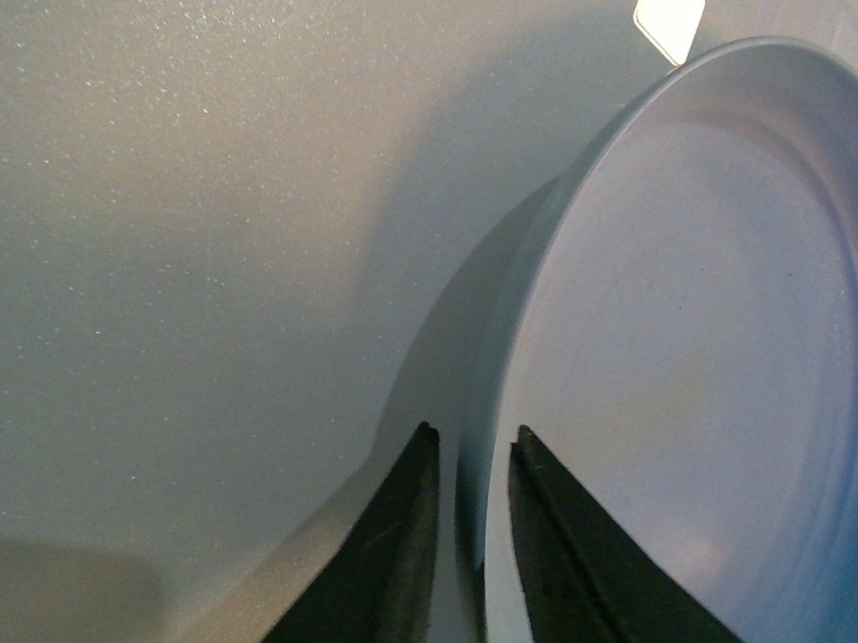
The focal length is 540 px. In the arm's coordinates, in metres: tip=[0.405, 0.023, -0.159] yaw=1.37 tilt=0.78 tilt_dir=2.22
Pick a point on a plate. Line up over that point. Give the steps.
Plate: pixel (672, 338)
Spot straight below the gripper: (475, 441)
Offset right in the picture ≈ 0.070 m
Offset up in the picture ≈ 0.022 m
Picture right, in the arm's axes = (cos(yaw), sin(yaw)) = (cos(1.37), sin(1.37)) = (0.199, 0.980)
Picture up, in the arm's axes = (-sin(yaw), cos(yaw)) = (-0.980, 0.199)
Move = offset right × picture right + offset up × picture up = 0.070 × (0.199, 0.980) + 0.022 × (-0.980, 0.199) = (-0.008, 0.073) m
Target = tip + move = (0.405, 0.023) + (-0.008, 0.073) = (0.397, 0.096) m
Length of the move = √((-0.008)² + 0.073²) = 0.073 m
Lined up to begin with (within 0.02 m)? 0.073 ≥ 0.02, so no
